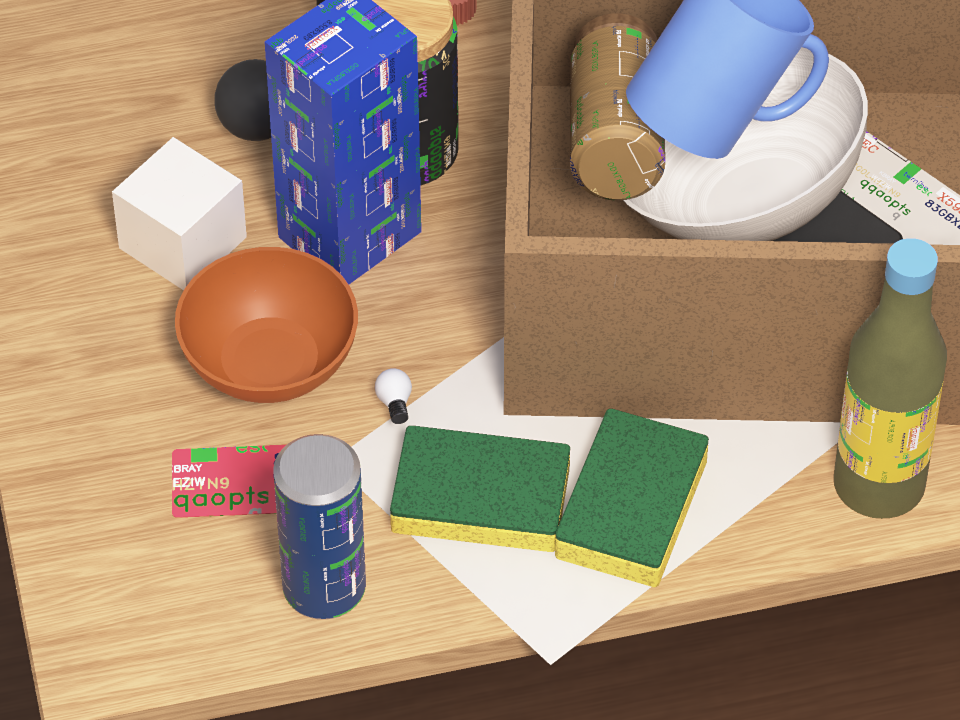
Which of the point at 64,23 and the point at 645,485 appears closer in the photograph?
the point at 645,485

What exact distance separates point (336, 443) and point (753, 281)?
283 mm

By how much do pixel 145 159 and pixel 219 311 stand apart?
15.9 cm

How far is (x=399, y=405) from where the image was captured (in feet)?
7.881

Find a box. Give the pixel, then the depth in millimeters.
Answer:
(345, 134), 2363 millimeters

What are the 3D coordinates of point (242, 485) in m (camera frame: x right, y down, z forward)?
(-0.154, 0.081, 2.383)

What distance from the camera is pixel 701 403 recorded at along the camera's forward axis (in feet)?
7.881

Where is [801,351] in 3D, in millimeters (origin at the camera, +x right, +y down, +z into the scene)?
(206, -5, 2355)

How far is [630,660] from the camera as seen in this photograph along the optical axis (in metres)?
3.108

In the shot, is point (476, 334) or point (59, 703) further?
point (476, 334)

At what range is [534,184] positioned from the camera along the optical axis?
2534mm

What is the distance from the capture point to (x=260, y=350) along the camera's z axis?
2.446 metres

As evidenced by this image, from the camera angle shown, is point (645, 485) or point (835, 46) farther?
point (835, 46)

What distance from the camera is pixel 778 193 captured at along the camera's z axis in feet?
8.062

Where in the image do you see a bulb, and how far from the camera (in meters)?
[394,393], 2.404 meters

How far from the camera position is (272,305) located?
8.076 feet

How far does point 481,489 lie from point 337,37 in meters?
0.303

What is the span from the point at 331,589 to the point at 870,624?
3.097 feet

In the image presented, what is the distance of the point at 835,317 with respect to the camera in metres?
2.326
